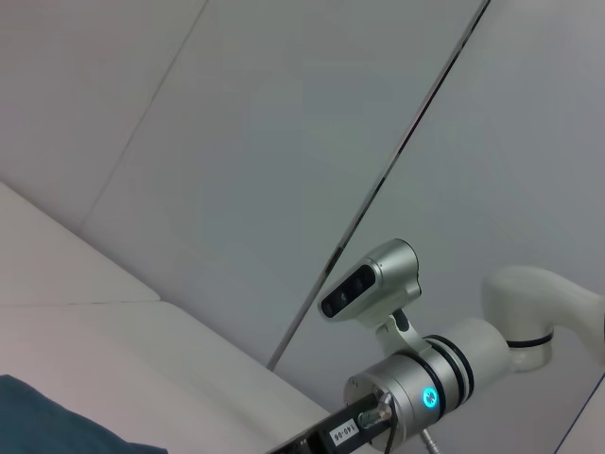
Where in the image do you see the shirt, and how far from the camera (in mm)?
[38, 422], 406 mm

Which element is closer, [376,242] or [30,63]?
[376,242]

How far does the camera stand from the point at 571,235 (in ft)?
2.507

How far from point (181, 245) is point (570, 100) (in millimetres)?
590

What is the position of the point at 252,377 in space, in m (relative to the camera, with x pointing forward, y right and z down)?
(0.764, -0.058, 0.195)

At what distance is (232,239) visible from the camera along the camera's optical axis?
87.8 centimetres

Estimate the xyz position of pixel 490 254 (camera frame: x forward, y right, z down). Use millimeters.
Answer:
(787, 263, 33)

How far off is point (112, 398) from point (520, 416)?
0.533 meters

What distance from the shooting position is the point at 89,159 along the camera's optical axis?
37.28 inches

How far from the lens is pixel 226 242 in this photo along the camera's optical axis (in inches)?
34.63

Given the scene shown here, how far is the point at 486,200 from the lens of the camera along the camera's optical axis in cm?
79.3

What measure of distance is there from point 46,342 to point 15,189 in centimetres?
52.8

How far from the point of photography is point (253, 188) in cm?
87.5

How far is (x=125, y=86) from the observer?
93.8 centimetres

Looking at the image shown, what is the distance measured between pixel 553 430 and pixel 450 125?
42.9cm

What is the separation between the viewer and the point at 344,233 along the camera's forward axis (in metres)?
0.837

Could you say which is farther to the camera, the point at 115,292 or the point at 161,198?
the point at 161,198
